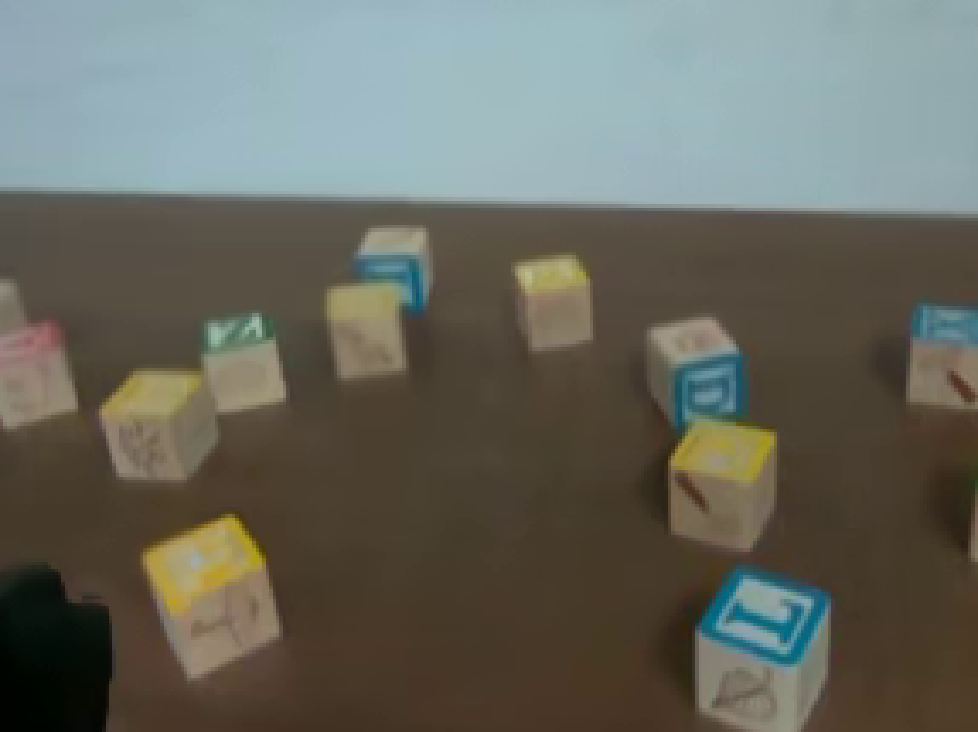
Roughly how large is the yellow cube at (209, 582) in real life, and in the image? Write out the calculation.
Physical size ~ 4.2 cm
Endpoints: (189, 531), (238, 654)
Apparent size = sqrt((238 - 189)**2 + (654 - 531)**2) = 132 px
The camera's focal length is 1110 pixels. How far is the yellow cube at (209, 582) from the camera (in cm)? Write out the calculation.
Depth = focal length * physical size / apparent size = 1110 * 4.2 / 132 = 35.3 cm
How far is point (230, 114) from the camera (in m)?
0.685
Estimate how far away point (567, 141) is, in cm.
66.2
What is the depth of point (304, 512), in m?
0.415
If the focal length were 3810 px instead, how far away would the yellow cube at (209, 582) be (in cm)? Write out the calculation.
Depth = focal length * physical size / apparent size = 3810 * 4.2 / 132 = 121.2 cm
